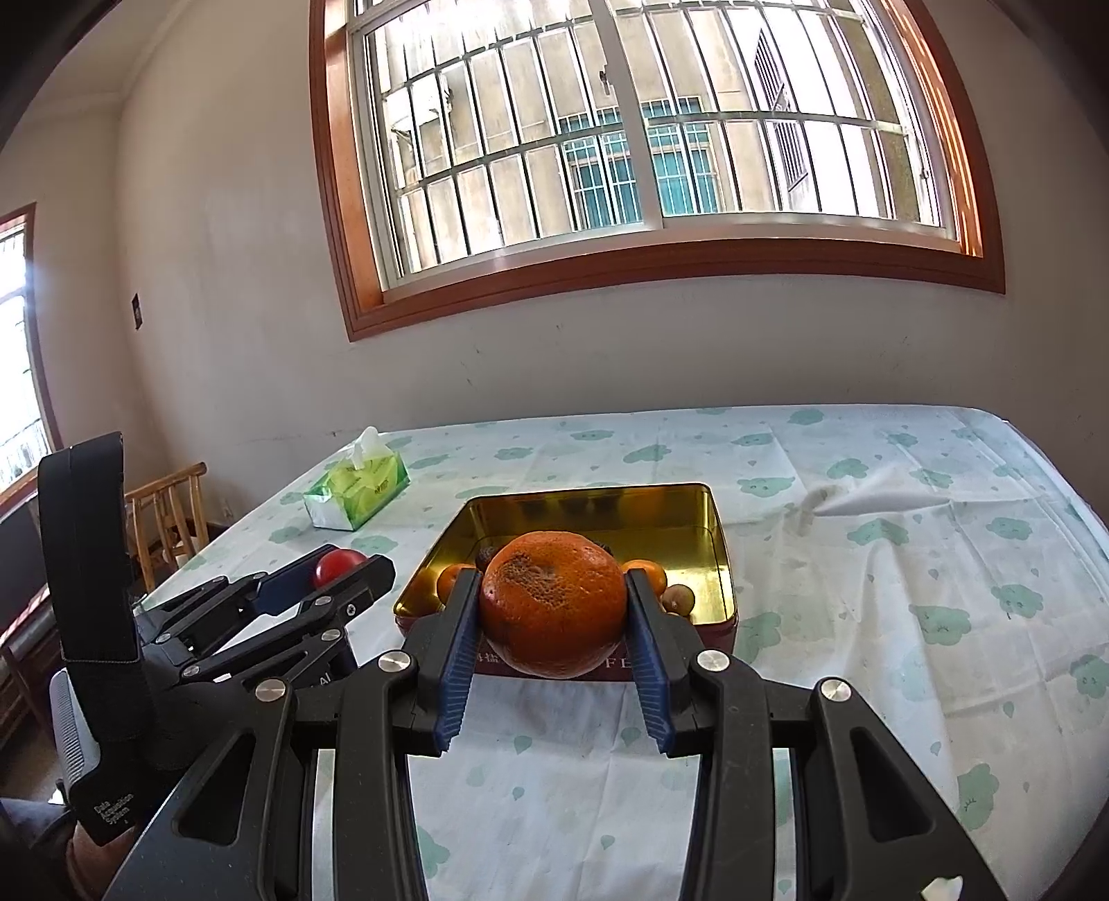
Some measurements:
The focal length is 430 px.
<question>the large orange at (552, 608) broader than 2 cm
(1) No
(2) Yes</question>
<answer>(2) Yes</answer>
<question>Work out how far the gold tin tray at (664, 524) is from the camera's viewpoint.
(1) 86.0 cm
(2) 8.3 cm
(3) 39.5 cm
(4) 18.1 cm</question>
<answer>(3) 39.5 cm</answer>
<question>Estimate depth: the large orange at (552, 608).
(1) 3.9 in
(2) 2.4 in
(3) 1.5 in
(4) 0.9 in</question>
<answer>(1) 3.9 in</answer>
